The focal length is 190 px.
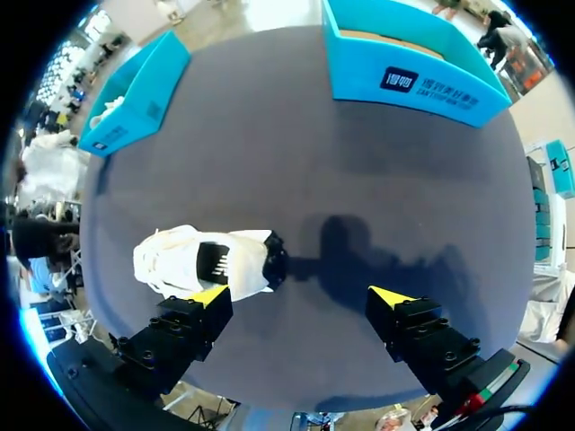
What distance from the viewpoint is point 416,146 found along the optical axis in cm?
27.2

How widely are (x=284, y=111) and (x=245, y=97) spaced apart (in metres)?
0.10

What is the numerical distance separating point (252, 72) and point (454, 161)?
1.501ft

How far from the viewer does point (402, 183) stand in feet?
0.89

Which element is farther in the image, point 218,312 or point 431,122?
point 431,122

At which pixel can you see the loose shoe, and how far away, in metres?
(193,259), 0.198 metres

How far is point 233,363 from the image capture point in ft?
0.91

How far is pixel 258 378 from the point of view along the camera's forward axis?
0.27 meters

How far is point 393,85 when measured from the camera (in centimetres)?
22.6

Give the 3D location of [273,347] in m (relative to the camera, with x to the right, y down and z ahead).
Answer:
(-0.046, 0.218, 0.272)

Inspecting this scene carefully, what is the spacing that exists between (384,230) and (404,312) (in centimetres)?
22.0

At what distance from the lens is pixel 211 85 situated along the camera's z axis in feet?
1.05

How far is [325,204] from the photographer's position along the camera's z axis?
0.922ft

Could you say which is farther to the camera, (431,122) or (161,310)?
(431,122)

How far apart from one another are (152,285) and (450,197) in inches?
20.21

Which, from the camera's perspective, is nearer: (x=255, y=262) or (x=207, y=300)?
(x=207, y=300)

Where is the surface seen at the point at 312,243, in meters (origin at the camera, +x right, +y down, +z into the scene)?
(0.018, 0.034, 0.279)

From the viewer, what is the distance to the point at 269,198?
29.0 cm
